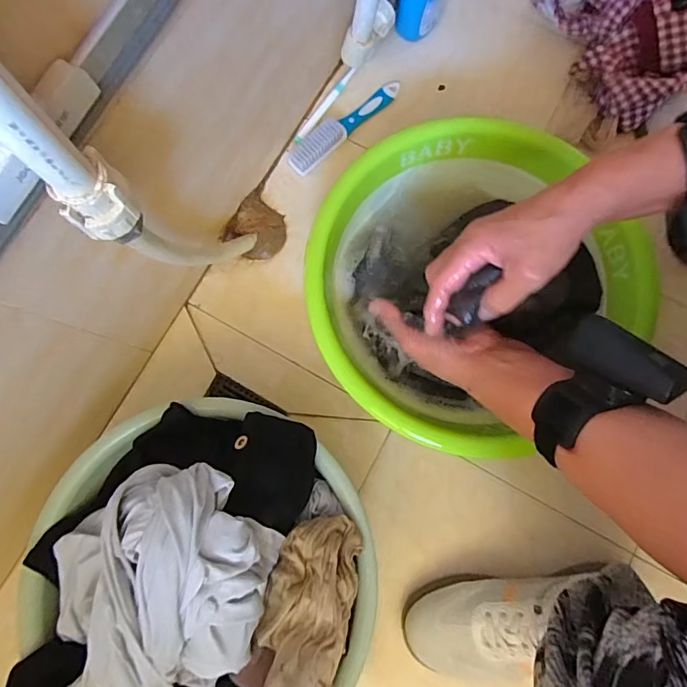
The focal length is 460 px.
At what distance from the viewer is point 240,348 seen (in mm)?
570

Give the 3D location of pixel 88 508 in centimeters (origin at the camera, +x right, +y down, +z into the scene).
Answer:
(-24.4, 15.4, 44.5)

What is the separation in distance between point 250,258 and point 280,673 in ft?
1.387

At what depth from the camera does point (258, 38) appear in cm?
41.5

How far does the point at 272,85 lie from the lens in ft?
1.614

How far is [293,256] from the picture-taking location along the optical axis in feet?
1.902

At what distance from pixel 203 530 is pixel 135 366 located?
0.276 m

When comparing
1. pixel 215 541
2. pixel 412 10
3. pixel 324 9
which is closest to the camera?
pixel 215 541

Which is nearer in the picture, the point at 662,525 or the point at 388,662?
the point at 662,525

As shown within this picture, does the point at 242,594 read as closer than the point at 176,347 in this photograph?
Yes

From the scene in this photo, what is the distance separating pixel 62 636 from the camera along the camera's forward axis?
1.355ft

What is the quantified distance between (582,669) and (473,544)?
0.282 metres

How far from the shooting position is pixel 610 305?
49.8 cm

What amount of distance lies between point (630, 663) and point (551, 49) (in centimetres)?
69.9

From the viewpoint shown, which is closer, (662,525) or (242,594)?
(662,525)

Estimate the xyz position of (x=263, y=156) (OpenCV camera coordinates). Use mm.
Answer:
(-103, -241, 564)

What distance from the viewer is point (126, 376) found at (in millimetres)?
541

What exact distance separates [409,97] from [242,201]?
0.907 ft

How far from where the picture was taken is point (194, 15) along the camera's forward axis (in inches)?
12.78

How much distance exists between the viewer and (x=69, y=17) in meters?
0.243

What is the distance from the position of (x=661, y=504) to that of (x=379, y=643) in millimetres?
377

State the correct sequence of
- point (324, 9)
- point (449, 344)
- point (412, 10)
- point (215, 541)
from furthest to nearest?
1. point (412, 10)
2. point (324, 9)
3. point (449, 344)
4. point (215, 541)

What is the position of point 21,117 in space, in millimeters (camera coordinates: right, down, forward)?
(-148, -104, 199)
